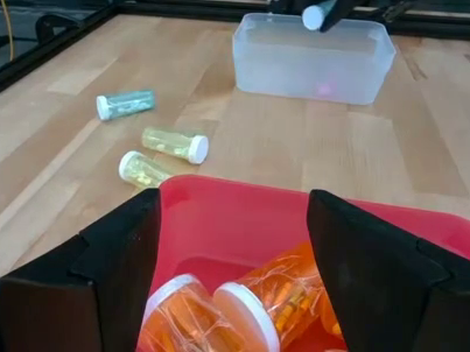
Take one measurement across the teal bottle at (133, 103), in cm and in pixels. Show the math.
Real size ≈ 6.5 cm
Opposite edges: (97, 109), (154, 100)
Size in the image = sqrt((154 - 97)^2 + (109 - 100)^2) = 58 px
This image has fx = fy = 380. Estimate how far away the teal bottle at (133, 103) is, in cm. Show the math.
Depth = focal length * real size / size in the image = 380 * 6.5 / 58 = 42.6 cm
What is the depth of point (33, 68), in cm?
53.3
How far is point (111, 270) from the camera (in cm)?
6.9
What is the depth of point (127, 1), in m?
0.78
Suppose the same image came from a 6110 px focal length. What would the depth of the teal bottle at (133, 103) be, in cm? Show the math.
Depth = focal length * real size / size in the image = 6110 * 6.5 / 58 = 684.7 cm
